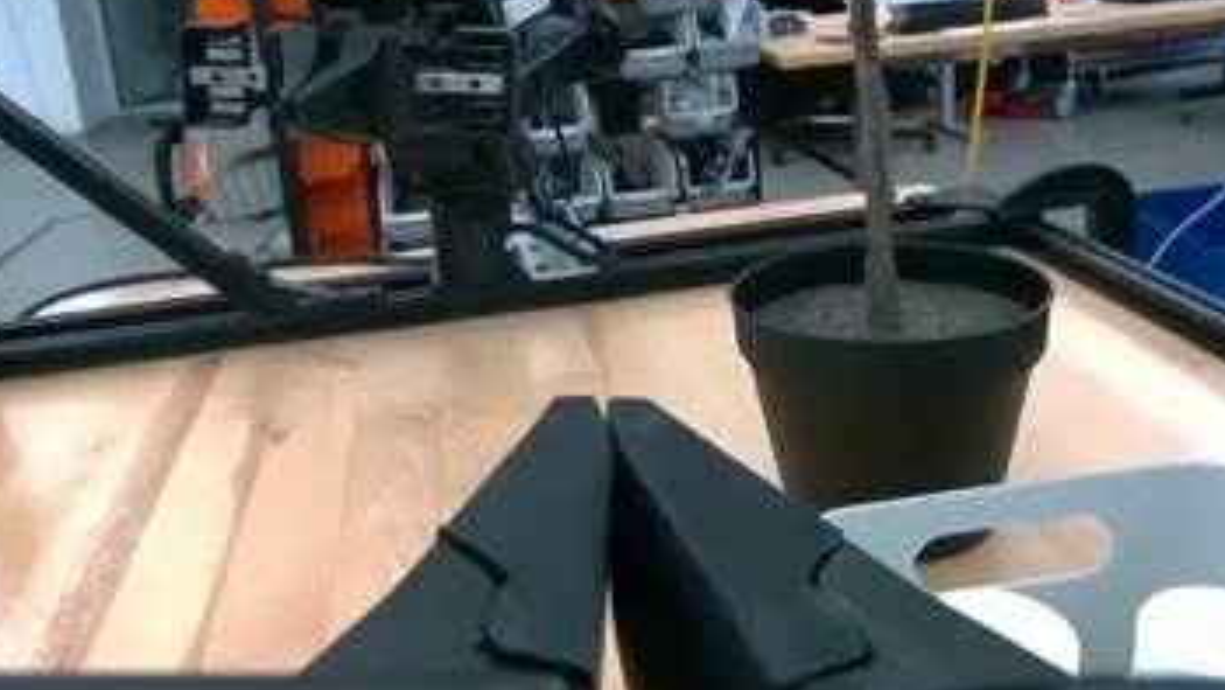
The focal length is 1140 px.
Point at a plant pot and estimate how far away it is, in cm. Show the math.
Position in the image: (894, 411)
Opposite edges: (756, 389), (1043, 347)
Size in pixels = √((1043 − 756)² + (389 − 347)²) = 290 px
Real size ≈ 10.3 cm
Depth = focal length × real size ÷ size in pixels = 1140 × 10.3 ÷ 290 = 40.5 cm
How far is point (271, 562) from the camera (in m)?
0.482
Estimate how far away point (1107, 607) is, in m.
0.326
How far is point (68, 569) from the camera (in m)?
0.497
